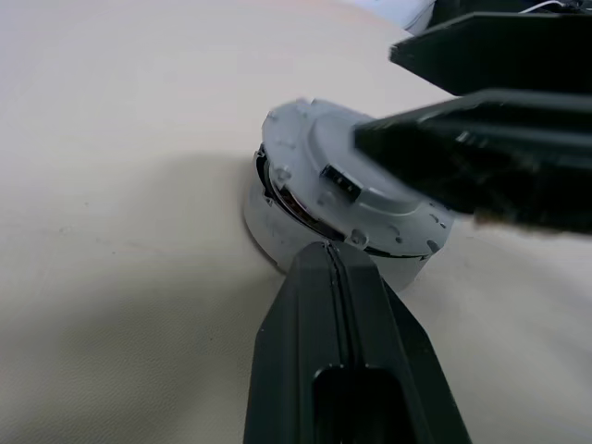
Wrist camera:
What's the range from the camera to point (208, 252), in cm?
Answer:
14.5
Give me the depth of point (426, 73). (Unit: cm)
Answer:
13.2
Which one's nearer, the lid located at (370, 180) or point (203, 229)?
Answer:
lid located at (370, 180)
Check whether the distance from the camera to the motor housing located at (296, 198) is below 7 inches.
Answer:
yes
